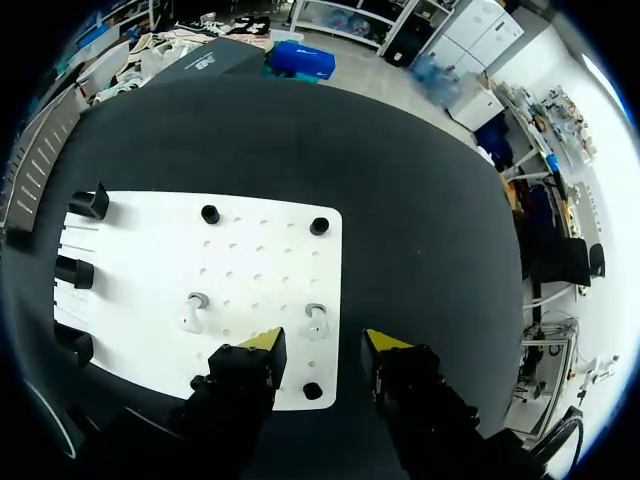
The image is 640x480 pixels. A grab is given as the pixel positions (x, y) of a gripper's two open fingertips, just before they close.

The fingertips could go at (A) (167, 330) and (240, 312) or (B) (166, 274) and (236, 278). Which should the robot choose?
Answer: A

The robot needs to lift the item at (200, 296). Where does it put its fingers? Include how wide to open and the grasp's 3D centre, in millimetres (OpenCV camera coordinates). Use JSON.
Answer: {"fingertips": [[177, 313], [221, 307]], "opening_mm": 33, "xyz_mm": [-81, 39, 116]}

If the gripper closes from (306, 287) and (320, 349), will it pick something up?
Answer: Yes

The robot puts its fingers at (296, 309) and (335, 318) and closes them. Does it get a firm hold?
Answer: Yes

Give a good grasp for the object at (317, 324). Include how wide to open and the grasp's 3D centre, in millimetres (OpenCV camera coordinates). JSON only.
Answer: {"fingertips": [[290, 318], [340, 320]], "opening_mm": 35, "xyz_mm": [-6, 46, 138]}

